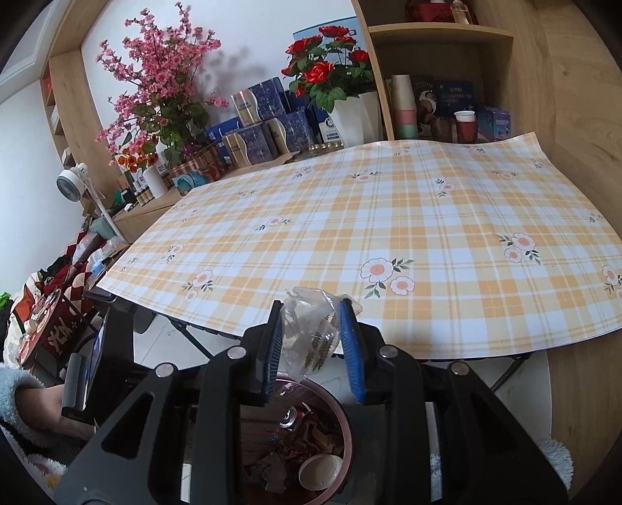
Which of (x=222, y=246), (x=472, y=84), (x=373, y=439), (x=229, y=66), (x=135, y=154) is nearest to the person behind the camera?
(x=222, y=246)

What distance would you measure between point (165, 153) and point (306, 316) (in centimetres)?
139.8

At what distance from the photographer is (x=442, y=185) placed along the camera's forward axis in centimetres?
37.9

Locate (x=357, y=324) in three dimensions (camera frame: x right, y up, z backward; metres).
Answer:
(0.020, -0.033, -0.099)

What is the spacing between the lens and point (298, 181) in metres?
0.565

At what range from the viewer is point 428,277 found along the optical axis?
0.794 ft

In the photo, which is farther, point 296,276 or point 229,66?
point 229,66

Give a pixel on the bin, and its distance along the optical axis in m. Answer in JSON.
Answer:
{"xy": [345, 423], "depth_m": 0.266}

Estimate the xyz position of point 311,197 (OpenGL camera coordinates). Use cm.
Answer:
(-0.1, 10.4, -47.4)

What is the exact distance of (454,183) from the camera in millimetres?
374

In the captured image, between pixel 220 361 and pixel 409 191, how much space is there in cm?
40.9

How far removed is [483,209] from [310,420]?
1.479 ft

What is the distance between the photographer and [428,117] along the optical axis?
0.665 metres

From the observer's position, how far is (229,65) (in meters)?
0.856

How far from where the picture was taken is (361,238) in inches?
12.92

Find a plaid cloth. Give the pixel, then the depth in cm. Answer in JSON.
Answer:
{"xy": [388, 232], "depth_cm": 32.1}

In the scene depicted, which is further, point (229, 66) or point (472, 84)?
point (229, 66)

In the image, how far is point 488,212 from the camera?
11.44 inches

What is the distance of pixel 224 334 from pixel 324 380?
505mm
